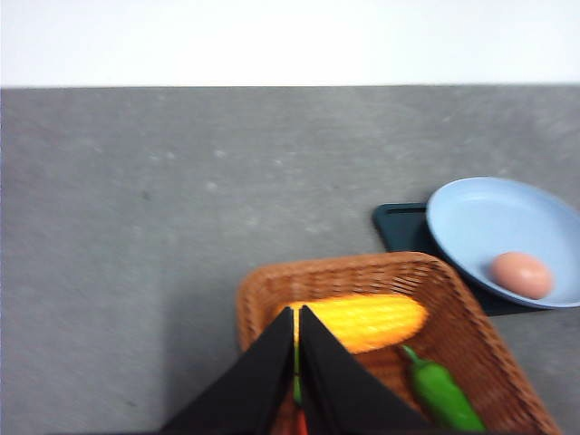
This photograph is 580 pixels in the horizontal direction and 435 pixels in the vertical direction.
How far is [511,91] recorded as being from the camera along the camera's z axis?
883 millimetres

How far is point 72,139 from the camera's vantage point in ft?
1.859

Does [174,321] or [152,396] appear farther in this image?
[174,321]

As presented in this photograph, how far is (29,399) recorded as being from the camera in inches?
12.29

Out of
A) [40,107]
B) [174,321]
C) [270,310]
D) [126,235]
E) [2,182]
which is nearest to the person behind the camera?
[270,310]

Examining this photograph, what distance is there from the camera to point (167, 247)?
17.42 inches

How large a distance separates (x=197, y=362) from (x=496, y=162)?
54.6cm

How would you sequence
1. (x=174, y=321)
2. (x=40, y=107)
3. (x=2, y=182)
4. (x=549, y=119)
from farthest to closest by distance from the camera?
1. (x=549, y=119)
2. (x=40, y=107)
3. (x=2, y=182)
4. (x=174, y=321)

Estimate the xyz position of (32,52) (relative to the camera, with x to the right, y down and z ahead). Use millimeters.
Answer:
(-405, -248, 619)

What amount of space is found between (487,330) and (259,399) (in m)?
0.306

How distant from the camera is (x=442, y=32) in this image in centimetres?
77.3

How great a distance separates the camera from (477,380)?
0.329 meters

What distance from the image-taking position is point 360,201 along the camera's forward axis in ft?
1.780

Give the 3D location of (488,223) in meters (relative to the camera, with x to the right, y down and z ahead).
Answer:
(0.240, 0.008, 0.533)

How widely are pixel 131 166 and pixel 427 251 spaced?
386mm

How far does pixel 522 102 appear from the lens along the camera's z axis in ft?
2.766

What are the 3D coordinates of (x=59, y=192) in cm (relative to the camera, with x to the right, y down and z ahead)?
(-28.3, -2.8, 48.4)

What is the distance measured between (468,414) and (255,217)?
29.8 centimetres

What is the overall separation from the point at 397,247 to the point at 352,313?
0.165 meters

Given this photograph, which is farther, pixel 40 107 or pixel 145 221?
pixel 40 107

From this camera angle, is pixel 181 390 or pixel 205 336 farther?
pixel 205 336

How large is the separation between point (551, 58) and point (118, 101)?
87.1cm

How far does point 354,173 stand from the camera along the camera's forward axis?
0.588m
